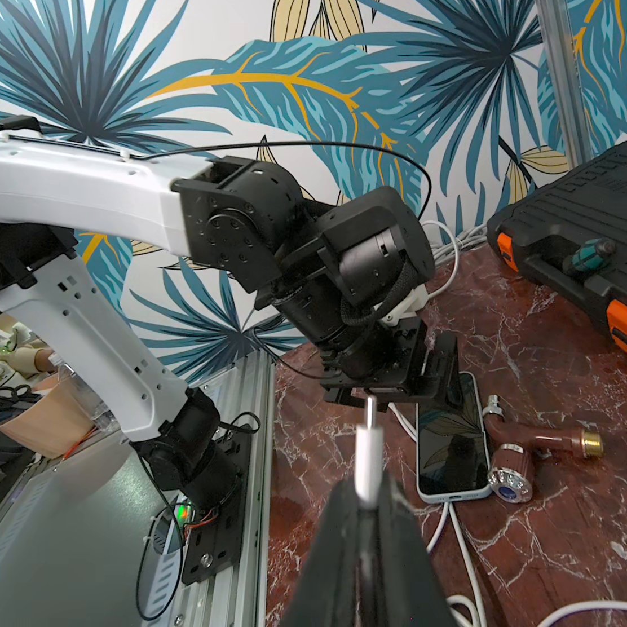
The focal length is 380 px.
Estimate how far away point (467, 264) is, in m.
0.695
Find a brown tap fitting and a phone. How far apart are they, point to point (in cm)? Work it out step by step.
Brown tap fitting: pixel (515, 437), depth ≈ 36.9 cm
Phone: pixel (451, 445), depth ≈ 40.3 cm
Gap in the image plane ≈ 5.8 cm
Depth gap = 40.3 - 36.9 = 3.4 cm
Straight-line distance = sqrt(gap in the image plane^2 + depth gap^2) = sqrt(5.8^2 + 3.4^2) = 6.7 cm
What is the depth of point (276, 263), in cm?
26.1
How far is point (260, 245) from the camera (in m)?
0.253
